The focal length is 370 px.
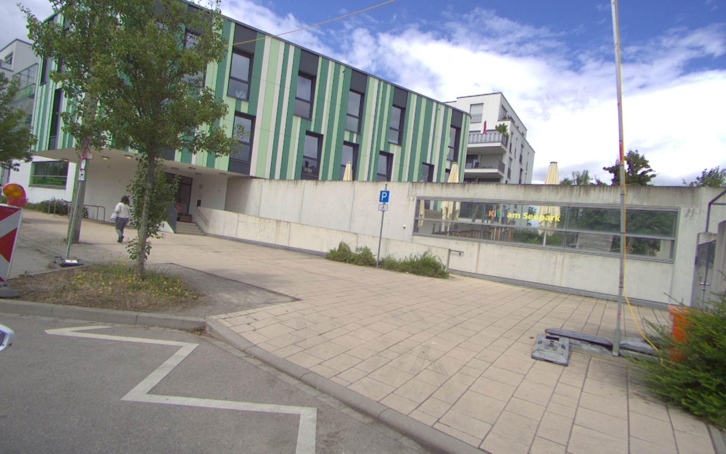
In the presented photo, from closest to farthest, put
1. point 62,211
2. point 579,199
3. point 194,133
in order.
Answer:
point 194,133, point 579,199, point 62,211

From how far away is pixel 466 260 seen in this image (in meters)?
13.8

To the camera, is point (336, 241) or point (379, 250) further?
point (336, 241)

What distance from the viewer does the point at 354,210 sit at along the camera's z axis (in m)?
16.9

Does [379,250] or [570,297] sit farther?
[379,250]

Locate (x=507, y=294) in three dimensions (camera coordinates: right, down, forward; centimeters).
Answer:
(383, 149, 1000)

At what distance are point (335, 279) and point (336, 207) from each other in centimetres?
824

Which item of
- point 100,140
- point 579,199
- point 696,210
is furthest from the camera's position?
point 579,199

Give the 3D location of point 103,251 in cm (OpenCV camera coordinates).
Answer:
(-733, 37, 1045)

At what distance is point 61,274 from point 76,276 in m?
0.35

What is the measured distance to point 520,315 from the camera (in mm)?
7354

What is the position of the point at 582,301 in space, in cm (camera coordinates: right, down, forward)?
(596, 169, 1022)

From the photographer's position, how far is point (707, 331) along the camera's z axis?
3.66 meters

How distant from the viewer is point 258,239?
59.4ft

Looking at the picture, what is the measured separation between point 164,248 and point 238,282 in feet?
20.0

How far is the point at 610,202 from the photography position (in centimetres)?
1138

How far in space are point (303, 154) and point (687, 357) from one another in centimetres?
2071

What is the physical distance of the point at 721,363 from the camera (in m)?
3.57

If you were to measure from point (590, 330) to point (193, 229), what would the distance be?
19.3 meters

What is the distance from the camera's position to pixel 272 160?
21.5 metres

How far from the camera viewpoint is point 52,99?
20.9 m

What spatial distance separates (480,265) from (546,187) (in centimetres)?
333
